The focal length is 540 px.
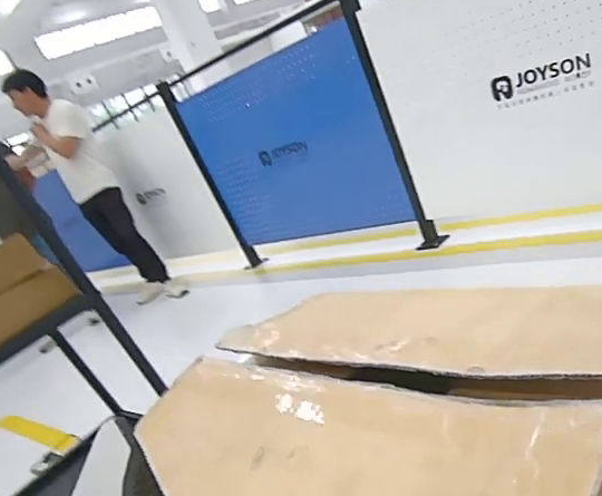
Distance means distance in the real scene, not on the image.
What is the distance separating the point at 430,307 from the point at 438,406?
0.364ft

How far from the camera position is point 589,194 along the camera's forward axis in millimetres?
2180

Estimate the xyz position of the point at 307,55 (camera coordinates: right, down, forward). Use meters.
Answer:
(0.042, -0.891, 2.787)

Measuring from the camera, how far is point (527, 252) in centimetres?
218.9

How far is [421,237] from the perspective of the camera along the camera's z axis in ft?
9.39

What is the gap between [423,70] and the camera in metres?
2.42

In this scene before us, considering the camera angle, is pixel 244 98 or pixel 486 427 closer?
pixel 486 427

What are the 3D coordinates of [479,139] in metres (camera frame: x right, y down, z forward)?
(0.776, -0.477, 2.380)

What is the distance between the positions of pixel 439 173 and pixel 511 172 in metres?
0.35

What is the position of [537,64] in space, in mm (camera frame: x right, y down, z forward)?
(906, -720, 2083)

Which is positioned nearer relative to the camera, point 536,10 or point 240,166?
point 536,10

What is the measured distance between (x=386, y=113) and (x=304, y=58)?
0.48 meters

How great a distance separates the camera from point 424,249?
2.76m

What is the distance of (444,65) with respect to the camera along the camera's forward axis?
7.675 feet

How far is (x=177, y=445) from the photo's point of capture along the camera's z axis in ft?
1.08

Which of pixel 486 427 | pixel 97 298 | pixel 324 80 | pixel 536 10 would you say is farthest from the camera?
pixel 324 80

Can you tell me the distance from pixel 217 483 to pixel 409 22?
2.39 m

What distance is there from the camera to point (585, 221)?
2157mm

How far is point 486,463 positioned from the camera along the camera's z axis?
19.3 centimetres

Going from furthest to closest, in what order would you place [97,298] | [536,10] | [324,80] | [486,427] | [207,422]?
[324,80], [536,10], [97,298], [207,422], [486,427]

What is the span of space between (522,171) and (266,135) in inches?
56.91

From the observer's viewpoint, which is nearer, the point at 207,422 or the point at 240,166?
the point at 207,422

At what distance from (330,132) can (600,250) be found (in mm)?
1488
